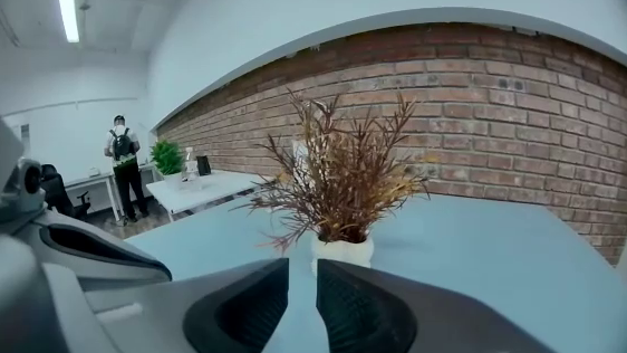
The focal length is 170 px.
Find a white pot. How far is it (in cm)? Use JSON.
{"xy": [341, 251], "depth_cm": 21.1}
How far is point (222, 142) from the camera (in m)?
1.27
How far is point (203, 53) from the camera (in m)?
1.00
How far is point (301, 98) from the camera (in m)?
0.80
